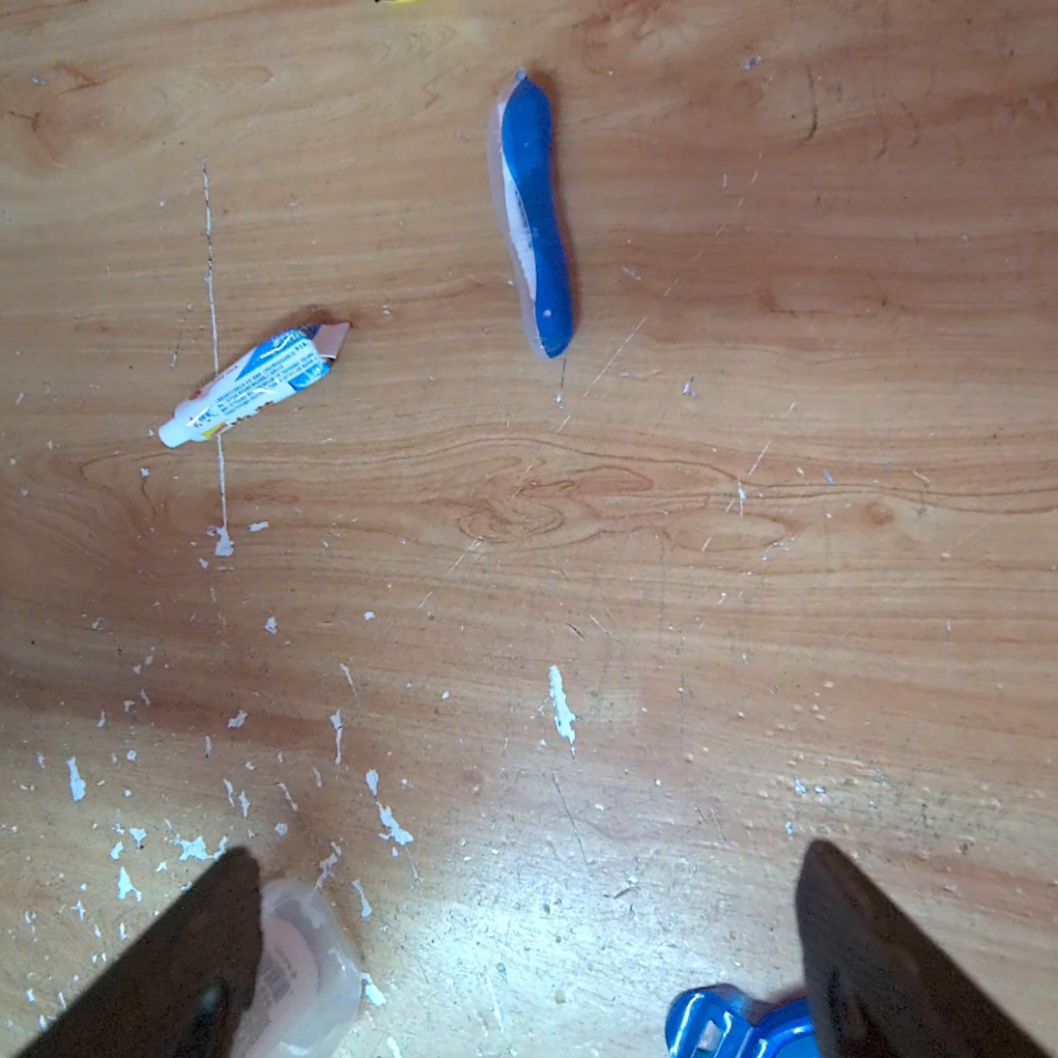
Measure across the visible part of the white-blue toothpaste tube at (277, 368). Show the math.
True span ≈ 10.1 cm
Edges: (158, 437), (346, 330)
Span in pixels = √((346 − 158)² + (437 − 330)²) = 216 px
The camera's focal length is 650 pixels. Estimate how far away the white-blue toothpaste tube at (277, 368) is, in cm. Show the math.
Depth = focal length × true span / span in pixels = 650 × 10.1 / 216 = 30.4 cm
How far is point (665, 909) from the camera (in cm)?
25.0
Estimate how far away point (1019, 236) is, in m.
0.23
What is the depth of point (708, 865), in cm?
24.8
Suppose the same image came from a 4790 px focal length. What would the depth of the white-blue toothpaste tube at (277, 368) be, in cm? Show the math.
Depth = focal length × true span / span in pixels = 4790 × 10.1 / 216 = 224.0 cm
